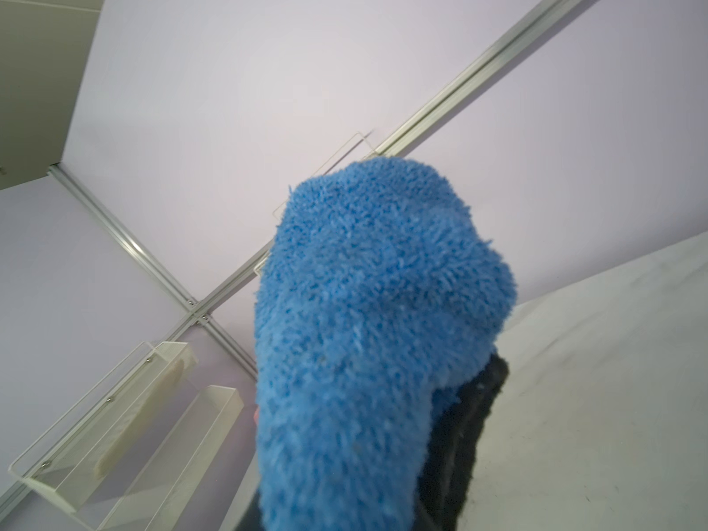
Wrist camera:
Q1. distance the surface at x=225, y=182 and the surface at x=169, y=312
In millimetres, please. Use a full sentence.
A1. As the crow flies, the surface at x=225, y=182 to the surface at x=169, y=312 is 455 millimetres.

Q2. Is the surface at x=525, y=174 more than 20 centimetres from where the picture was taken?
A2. yes

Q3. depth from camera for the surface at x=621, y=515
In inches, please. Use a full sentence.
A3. The depth of the surface at x=621, y=515 is 12.7 inches.

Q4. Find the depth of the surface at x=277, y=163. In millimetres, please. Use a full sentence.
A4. The surface at x=277, y=163 is at a depth of 602 millimetres.

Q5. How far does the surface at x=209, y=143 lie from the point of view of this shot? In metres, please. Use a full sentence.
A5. Measured from the camera, the surface at x=209, y=143 is 0.621 metres away.

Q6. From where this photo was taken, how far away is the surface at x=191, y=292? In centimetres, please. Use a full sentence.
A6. The z-distance from the camera to the surface at x=191, y=292 is 89.4 centimetres.

